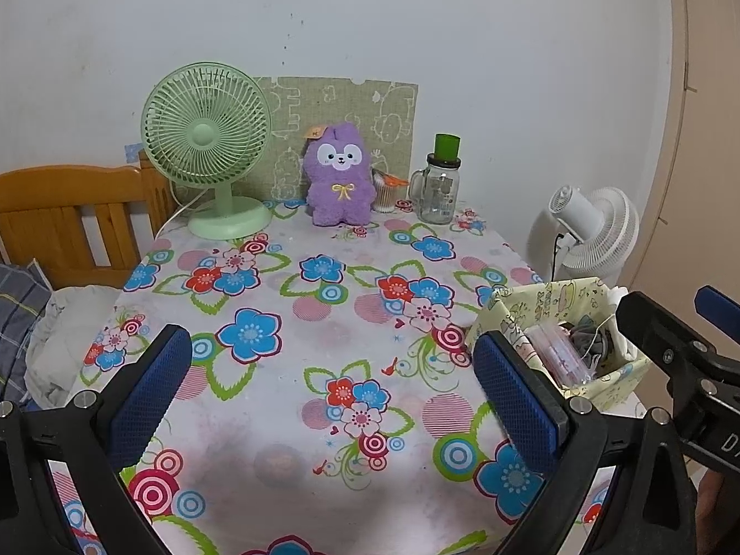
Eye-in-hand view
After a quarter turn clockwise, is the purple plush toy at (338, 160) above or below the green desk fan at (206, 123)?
below

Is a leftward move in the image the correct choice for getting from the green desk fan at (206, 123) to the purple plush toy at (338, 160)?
no

